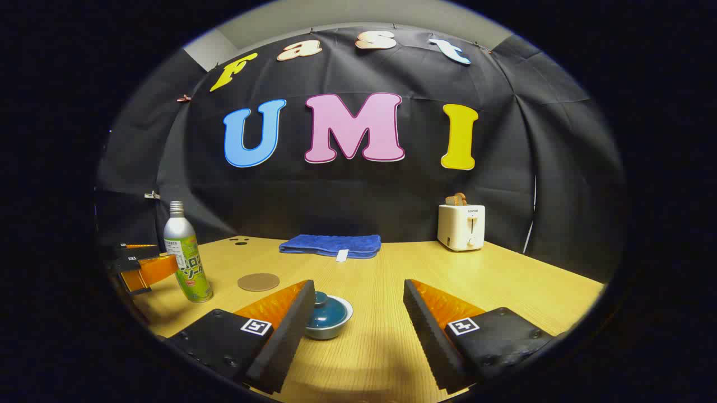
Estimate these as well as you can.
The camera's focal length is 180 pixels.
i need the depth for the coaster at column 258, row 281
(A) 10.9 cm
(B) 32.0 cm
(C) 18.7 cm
(B) 32.0 cm
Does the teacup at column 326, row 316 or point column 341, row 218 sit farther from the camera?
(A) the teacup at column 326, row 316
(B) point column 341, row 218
(B) point column 341, row 218
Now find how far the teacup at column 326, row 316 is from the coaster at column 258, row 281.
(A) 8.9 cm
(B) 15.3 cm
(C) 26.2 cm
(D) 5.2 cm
(C) 26.2 cm
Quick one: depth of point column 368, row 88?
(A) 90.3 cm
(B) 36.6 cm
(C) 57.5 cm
(C) 57.5 cm
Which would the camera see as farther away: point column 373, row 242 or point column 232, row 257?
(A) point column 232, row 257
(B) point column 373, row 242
(B) point column 373, row 242
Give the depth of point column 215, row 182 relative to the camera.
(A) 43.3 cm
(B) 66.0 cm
(B) 66.0 cm
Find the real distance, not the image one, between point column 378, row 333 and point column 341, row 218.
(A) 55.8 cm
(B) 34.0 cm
(A) 55.8 cm
